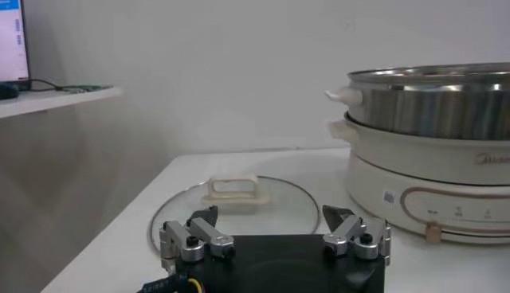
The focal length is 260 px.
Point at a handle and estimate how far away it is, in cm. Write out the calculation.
Pixel: (346, 95)
Opposite edges: (327, 96), (362, 96)
Span in pixels = 362 - 327 = 35 px
True span ≈ 5.1 cm
Distance from the camera = focal length · true span / span in pixels = 260 · 5.1 / 35 = 37.9 cm
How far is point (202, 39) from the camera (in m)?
0.70
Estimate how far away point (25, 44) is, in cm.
65.9
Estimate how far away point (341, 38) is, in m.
0.68
